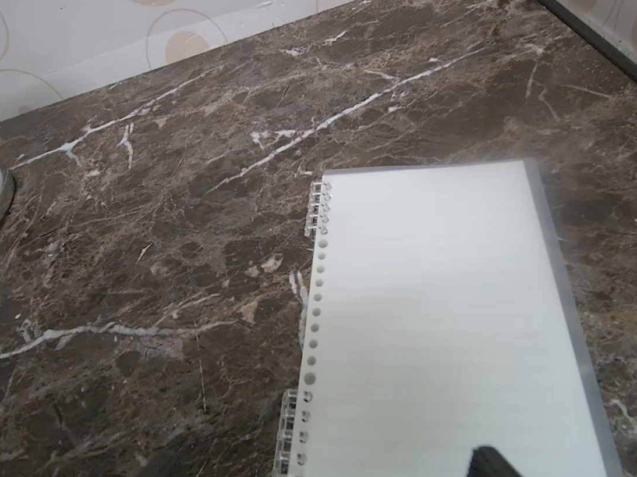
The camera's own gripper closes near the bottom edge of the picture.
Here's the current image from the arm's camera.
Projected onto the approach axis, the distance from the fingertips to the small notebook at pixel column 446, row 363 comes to 4 in.
